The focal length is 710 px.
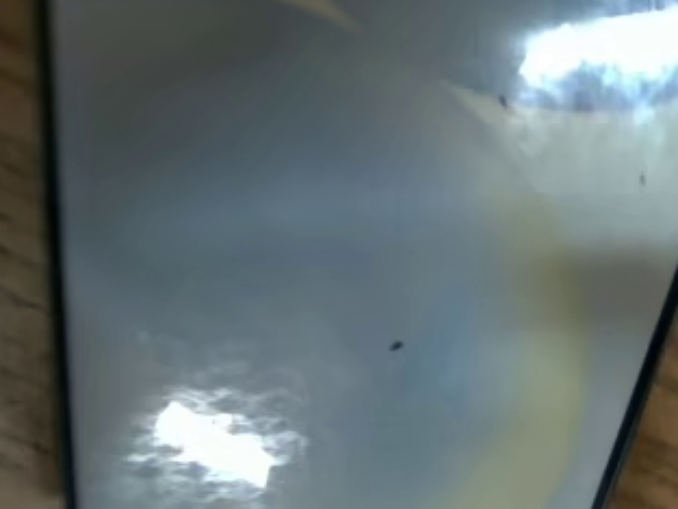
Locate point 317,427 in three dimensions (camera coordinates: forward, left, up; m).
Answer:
(0.102, 0.003, -0.025)

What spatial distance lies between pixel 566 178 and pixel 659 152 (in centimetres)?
1.2

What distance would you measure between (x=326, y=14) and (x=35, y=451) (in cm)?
7.5

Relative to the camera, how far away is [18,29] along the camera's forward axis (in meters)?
0.08

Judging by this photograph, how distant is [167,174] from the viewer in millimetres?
89

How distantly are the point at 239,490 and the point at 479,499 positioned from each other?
0.123ft

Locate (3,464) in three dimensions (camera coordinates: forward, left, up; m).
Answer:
(0.106, 0.051, -0.032)

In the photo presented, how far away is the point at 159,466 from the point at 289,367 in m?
0.03

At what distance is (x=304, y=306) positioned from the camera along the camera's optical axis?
0.10 metres

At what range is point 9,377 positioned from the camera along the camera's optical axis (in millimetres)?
101

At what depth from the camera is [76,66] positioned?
0.279 ft

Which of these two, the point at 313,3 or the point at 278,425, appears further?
the point at 278,425

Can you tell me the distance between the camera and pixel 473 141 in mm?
87

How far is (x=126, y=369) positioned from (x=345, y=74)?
0.165 feet

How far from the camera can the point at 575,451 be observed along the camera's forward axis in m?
0.10

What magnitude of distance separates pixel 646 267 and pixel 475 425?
1.30 inches

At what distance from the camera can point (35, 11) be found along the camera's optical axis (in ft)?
0.27

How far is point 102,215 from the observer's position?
0.09 metres

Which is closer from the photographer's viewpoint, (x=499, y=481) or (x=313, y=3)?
(x=313, y=3)

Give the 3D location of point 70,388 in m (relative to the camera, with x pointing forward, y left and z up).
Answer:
(0.101, 0.038, -0.019)
